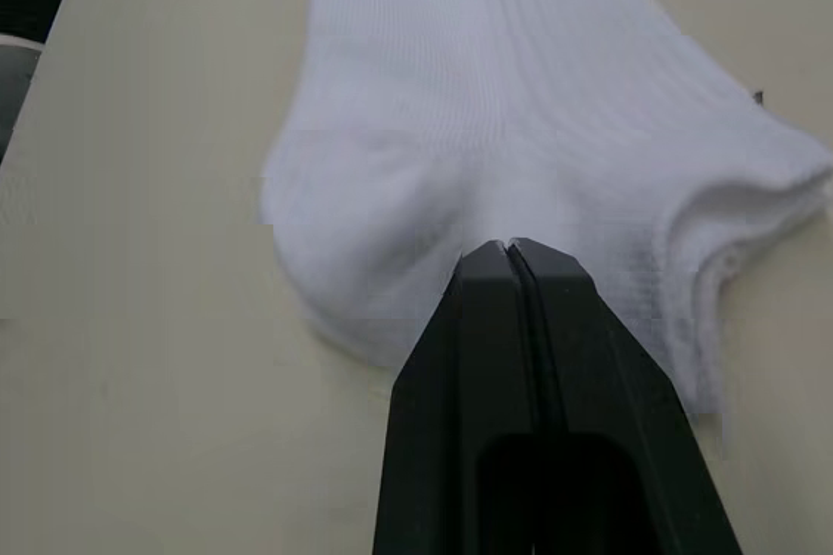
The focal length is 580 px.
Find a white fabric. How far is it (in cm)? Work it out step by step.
Location: (499, 89)
Edge pixels: (302, 78), (831, 158)
Size in the image = sqrt((831 - 302)**2 + (158 - 78)**2) = 535 px
Actual size ~ 11.0 cm
Distance = focal length * actual size / size in the image = 580 * 11.0 / 535 = 11.9 cm
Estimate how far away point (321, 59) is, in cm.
13.5
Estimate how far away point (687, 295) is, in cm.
9.1
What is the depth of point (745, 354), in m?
0.095
